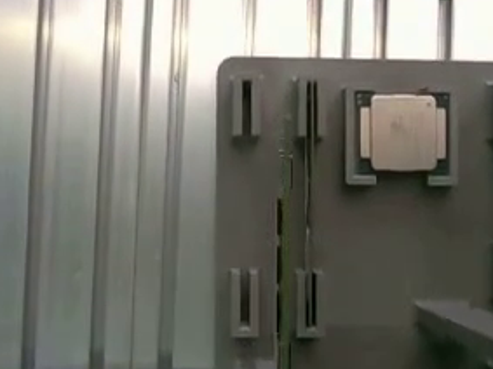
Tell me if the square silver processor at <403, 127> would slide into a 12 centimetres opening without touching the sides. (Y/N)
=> Y
